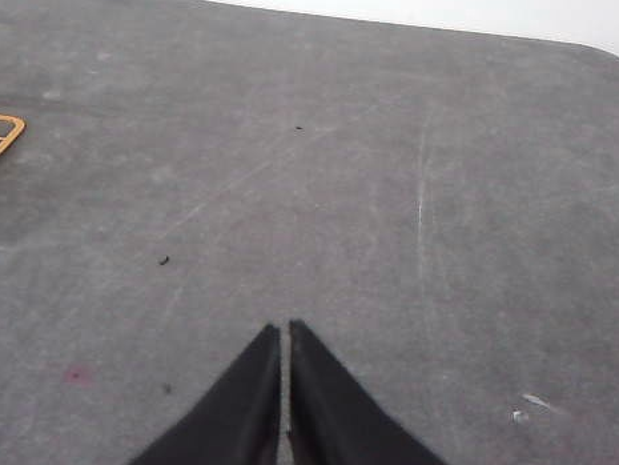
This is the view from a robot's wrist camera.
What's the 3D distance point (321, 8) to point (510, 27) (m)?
0.217 metres

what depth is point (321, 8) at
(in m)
0.673 metres

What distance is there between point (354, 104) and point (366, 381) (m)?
0.288 metres

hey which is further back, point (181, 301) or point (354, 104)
point (354, 104)

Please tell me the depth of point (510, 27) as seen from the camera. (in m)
0.689 metres

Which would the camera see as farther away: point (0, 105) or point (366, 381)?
point (0, 105)

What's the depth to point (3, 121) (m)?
0.397 metres

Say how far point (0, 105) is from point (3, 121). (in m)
0.025 metres

